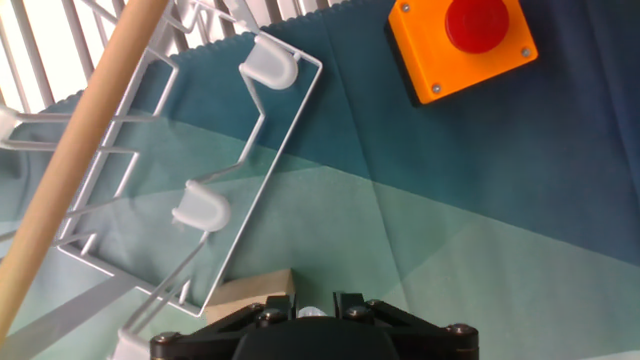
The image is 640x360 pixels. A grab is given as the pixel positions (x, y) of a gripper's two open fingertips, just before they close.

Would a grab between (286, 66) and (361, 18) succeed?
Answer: No

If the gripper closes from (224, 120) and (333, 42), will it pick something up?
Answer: Yes

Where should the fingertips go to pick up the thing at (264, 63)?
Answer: [[236, 98], [311, 52]]

